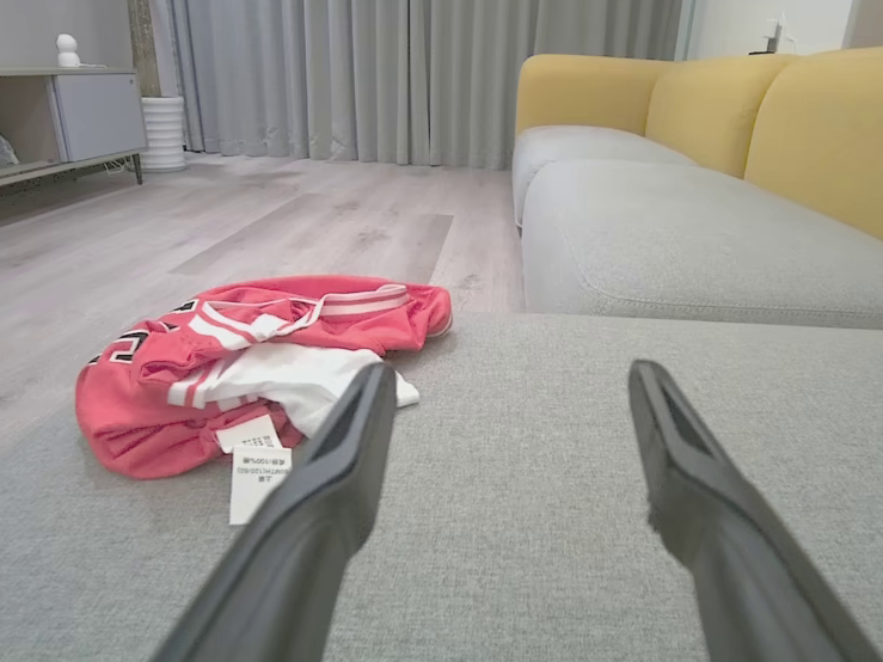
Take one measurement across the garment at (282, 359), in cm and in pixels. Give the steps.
Actual span ~ 22.0 cm
Edges: (76, 410), (450, 319)
Apparent span = sqrt((450 - 76)**2 + (410 - 319)**2) = 385 px
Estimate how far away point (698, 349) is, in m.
0.431
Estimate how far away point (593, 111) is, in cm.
277.8
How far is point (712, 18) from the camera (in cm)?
287.8
